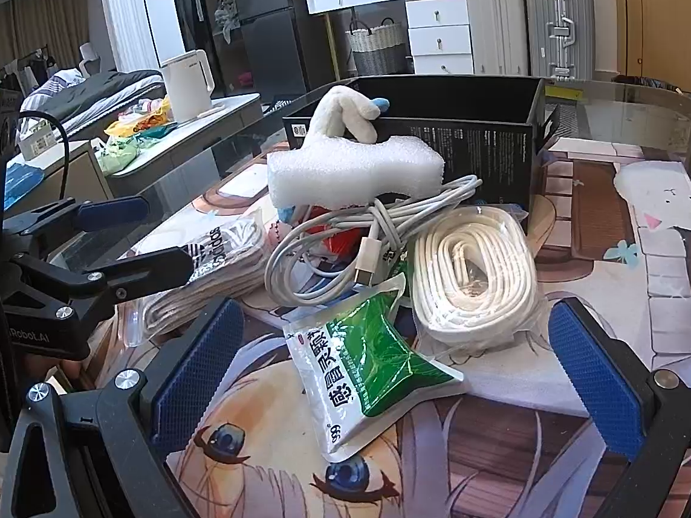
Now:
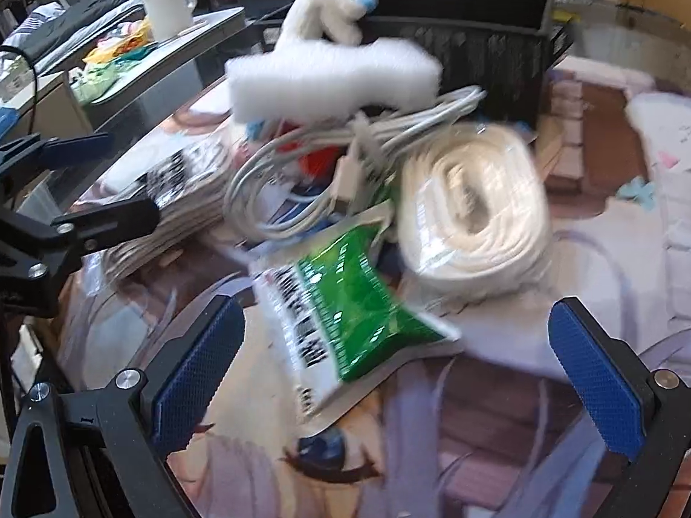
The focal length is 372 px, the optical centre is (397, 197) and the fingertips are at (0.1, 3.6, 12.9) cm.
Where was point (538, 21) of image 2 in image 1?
[525, 114]
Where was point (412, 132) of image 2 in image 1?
[422, 215]
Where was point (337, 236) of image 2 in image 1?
[360, 302]
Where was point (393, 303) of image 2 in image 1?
[408, 352]
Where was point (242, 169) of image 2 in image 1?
[278, 247]
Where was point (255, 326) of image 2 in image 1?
[289, 376]
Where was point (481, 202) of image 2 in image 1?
[481, 270]
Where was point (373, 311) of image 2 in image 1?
[392, 358]
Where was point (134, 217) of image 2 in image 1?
[165, 268]
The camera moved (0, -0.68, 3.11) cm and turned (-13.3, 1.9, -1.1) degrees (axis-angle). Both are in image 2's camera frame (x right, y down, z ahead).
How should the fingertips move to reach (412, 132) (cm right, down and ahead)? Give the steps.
Same point in image 1: (422, 215)
Lens distortion: small
With the camera's turn undone = (422, 215) rotated by (13.3, -1.9, 1.1) degrees = (410, 128)
Disparity in y = 128 - 132 = -4 px, too small to triangulate
Depth by eye ~ 15.3 cm
Right of the camera = (x - centre x) * depth / focal length = (412 - 397) * 15.3 / 372 = 0.6 cm
Down from the camera = (y - centre y) * depth / focal length = (132 - 197) * 15.3 / 372 = -2.7 cm
From the fingertips = (right, down, depth) - fingertips = (0.6, -2.7, 15.3) - (0.1, 3.6, 12.9) = (0.5, -6.3, 2.4) cm
Would the fingertips close on that exact spot? no
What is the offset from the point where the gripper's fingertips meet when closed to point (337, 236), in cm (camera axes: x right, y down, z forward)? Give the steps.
Same point in image 1: (360, 302)
Lens distortion: too large to triangulate
Depth by eye ~ 15.3 cm
Right of the camera = (x - centre x) * depth / focal length = (337 - 397) * 15.3 / 372 = -2.5 cm
Down from the camera = (y - centre y) * depth / focal length = (236 - 197) * 15.3 / 372 = 1.6 cm
From the fingertips = (right, down, depth) - fingertips = (-2.5, 1.6, 15.3) - (0.1, 3.6, 12.9) = (-2.6, -2.0, 2.4) cm
Would the fingertips close on that exact spot? no
